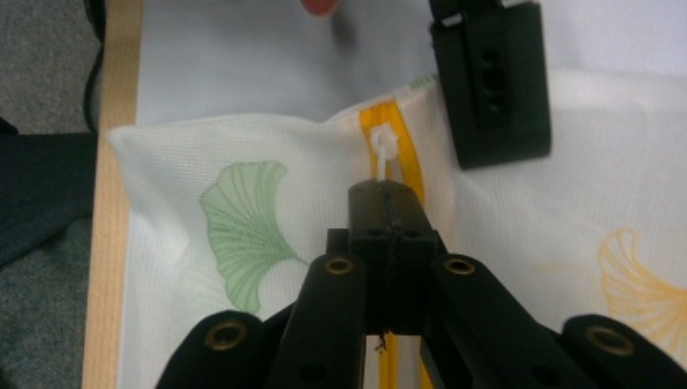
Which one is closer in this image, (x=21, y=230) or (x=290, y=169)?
(x=290, y=169)

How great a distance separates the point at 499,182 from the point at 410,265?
0.089 metres

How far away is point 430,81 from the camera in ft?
0.494

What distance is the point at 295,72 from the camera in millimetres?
155

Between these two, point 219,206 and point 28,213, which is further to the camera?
point 28,213

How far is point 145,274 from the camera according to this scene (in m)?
0.138

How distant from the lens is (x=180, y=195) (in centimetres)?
13.8

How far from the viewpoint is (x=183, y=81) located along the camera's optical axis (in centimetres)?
14.8

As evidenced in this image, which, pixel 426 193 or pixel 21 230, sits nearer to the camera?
pixel 426 193

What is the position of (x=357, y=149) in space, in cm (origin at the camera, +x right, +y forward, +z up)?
(0.5, 13.4, 1.7)

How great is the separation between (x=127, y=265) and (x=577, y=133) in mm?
201

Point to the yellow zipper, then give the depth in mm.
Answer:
[397,132], 135 mm

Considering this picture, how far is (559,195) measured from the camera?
0.151 meters

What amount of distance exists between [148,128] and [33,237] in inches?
5.02

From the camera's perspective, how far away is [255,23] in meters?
0.158

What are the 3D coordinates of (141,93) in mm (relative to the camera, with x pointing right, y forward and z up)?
(-83, 145, 42)

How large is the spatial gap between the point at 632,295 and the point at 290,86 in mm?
166

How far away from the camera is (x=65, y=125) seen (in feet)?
2.485
